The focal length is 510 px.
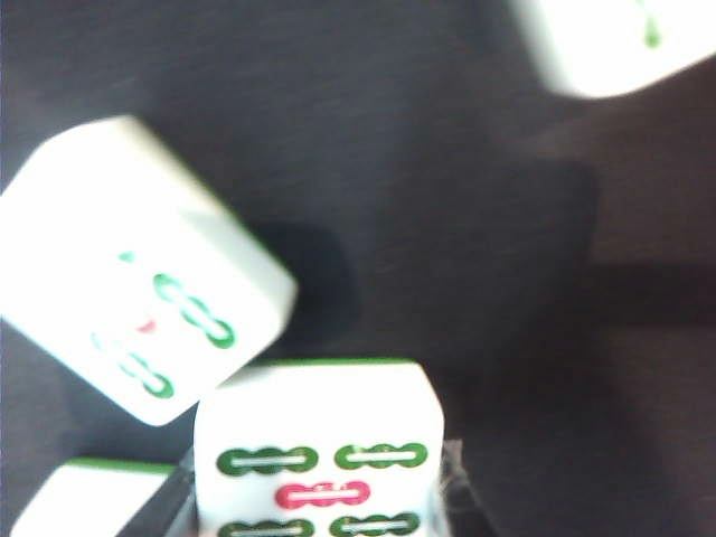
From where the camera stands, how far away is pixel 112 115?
0.094 meters

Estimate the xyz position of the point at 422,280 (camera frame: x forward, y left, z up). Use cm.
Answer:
(10.7, -1.2, -0.2)

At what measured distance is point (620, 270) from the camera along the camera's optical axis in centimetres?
10.6

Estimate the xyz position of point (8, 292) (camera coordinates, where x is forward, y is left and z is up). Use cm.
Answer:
(8.2, 5.8, -0.4)

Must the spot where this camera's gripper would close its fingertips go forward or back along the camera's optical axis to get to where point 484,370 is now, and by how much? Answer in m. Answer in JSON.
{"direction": "forward", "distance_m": 0.021}

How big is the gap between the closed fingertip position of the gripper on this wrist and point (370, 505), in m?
0.012

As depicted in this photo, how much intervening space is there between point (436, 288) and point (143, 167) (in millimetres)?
60

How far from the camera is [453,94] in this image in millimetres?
93

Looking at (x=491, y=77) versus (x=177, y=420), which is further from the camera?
(x=177, y=420)

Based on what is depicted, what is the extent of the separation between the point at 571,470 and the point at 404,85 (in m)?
0.100

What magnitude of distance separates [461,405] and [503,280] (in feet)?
0.108

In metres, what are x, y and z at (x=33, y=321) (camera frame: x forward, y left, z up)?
(0.085, 0.055, -0.009)

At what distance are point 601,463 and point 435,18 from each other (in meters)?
0.109

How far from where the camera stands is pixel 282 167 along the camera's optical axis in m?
0.098

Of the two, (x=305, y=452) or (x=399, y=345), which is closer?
(x=305, y=452)

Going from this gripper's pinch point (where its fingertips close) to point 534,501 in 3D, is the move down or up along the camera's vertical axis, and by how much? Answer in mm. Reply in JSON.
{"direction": "down", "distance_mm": 21}

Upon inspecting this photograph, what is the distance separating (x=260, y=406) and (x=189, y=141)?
0.167 ft

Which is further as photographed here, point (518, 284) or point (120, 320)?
point (518, 284)

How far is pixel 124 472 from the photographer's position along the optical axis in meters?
0.116

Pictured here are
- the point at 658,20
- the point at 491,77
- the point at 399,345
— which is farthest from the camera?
the point at 399,345

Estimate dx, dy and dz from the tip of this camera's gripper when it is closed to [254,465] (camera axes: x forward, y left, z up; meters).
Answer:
(-0.003, 0.011, 0.002)

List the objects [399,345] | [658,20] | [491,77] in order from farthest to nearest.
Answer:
[399,345] > [491,77] > [658,20]

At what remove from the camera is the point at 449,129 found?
0.095 metres

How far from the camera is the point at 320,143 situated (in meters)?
0.096

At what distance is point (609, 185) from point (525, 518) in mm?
88

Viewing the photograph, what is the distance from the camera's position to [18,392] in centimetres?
11.7

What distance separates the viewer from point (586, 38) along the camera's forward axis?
7.5 cm
